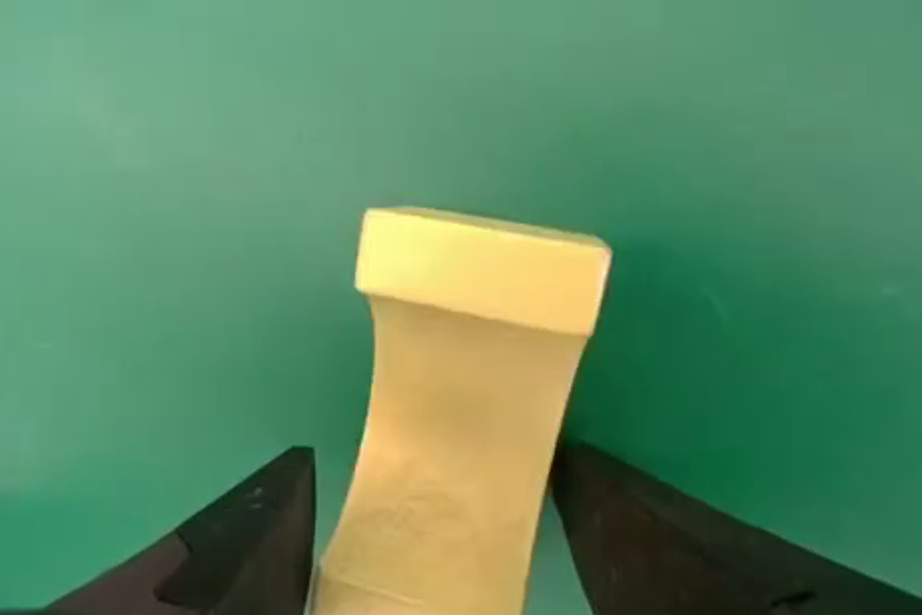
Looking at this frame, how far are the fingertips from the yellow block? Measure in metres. ~0.022m
